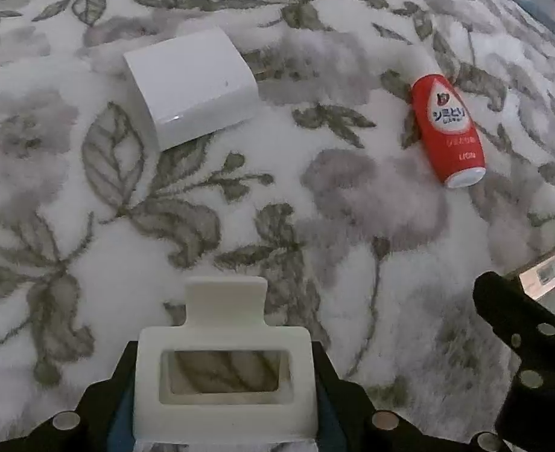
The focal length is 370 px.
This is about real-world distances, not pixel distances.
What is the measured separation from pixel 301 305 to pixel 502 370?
0.10 metres

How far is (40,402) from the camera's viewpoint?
0.338 ft

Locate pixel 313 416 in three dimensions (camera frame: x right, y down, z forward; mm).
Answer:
(11, 50, 90)

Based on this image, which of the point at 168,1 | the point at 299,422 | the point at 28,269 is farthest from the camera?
the point at 168,1

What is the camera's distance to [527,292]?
0.13 meters

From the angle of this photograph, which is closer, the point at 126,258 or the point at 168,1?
the point at 126,258

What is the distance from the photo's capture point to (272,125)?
156 millimetres

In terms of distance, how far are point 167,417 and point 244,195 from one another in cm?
8.6

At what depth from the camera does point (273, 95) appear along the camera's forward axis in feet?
0.53

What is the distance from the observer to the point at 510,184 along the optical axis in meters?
0.17

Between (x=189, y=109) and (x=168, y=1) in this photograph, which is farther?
(x=168, y=1)

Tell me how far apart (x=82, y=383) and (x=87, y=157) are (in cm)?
9.0

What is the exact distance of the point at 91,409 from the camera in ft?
0.24

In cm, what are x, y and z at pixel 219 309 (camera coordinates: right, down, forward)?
(-1.6, 2.4, 10.2)

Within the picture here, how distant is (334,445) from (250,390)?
51 mm

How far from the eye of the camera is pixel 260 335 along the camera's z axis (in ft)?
0.34

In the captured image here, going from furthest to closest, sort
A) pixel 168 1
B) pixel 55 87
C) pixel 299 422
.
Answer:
pixel 168 1
pixel 55 87
pixel 299 422

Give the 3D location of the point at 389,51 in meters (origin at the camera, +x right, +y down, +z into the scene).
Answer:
(0.065, -0.098, 0.185)

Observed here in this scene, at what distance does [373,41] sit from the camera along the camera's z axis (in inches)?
7.28

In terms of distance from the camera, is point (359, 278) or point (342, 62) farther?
point (342, 62)

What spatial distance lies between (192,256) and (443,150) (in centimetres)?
11.9

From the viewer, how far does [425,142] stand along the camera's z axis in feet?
0.54

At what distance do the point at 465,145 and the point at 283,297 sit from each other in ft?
0.35
